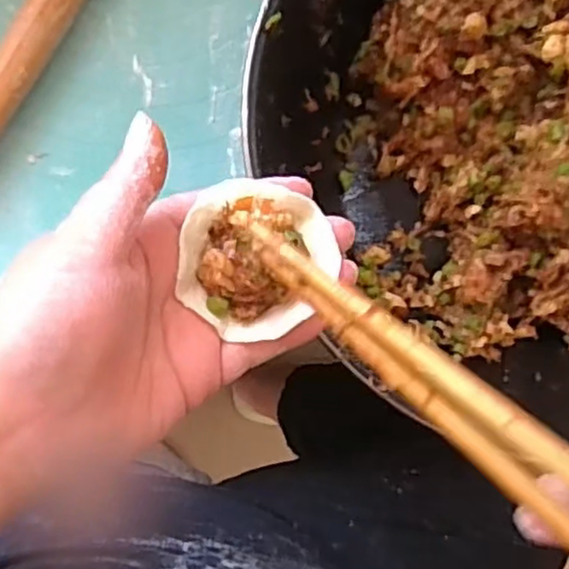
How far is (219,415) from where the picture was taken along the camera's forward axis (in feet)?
3.15

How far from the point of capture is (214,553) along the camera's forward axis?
1.068ft

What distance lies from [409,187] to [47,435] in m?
0.31

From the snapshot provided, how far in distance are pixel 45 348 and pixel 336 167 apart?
0.899 feet

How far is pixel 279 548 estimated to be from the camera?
350 mm

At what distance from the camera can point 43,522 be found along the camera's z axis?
0.32 meters

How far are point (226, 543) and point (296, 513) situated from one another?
0.15 meters

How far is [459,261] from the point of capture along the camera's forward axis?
0.44 m

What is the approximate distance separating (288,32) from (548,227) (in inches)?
6.93

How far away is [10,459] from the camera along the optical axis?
196 mm

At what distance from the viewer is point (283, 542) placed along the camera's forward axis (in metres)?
0.36

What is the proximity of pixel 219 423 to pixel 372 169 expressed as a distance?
23.53 inches

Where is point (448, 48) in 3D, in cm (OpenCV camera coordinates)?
(8.6, -12.6, 41.0)

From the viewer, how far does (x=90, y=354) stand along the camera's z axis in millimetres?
199

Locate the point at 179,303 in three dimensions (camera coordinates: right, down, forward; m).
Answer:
(-0.039, 0.008, 0.241)

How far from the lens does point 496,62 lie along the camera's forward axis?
418 mm

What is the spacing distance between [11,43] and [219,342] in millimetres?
231

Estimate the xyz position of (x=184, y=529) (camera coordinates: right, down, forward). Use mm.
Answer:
(-52, 126, 332)
